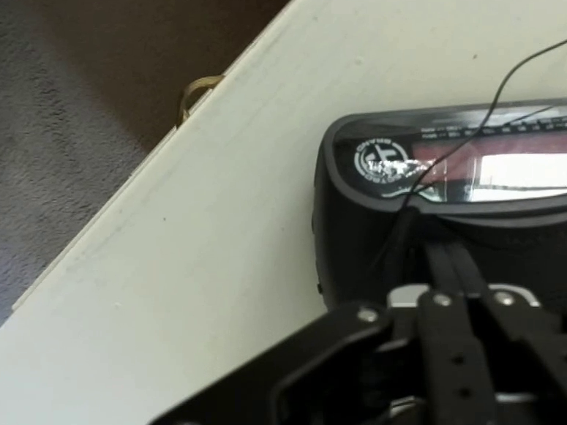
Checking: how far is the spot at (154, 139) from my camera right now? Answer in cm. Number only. 87.6
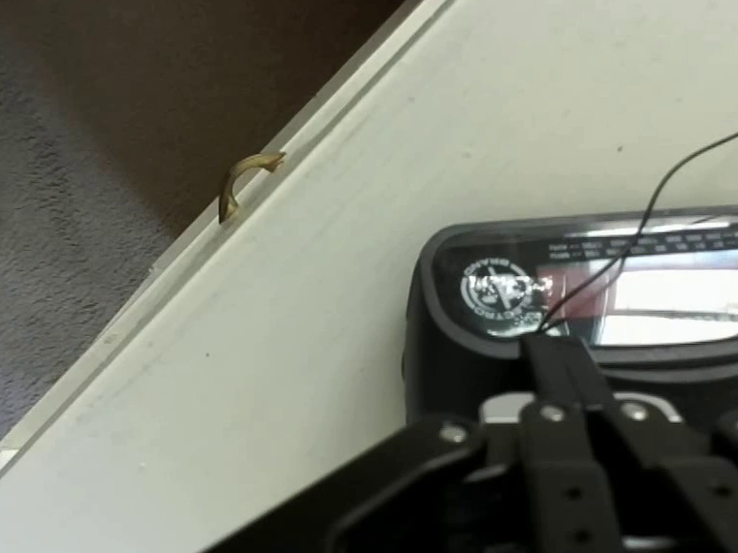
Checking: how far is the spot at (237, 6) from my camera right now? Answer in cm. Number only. 80.7
